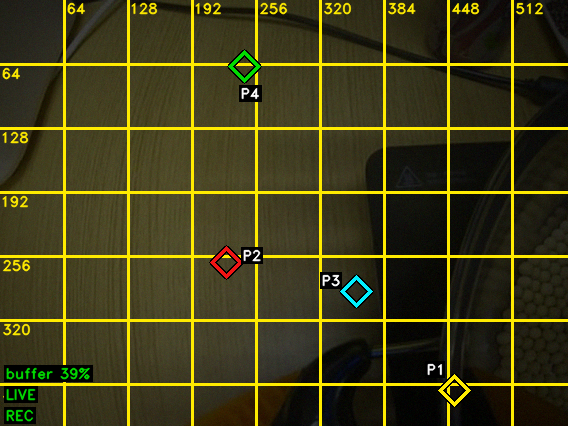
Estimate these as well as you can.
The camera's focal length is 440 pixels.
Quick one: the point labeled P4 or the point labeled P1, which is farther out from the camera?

point labeled P4

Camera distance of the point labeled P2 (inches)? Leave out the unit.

7.8

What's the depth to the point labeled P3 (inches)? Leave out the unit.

7.3

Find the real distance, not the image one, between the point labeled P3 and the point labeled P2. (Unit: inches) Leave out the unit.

2.4

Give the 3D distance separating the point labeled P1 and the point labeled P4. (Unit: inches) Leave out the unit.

8.6

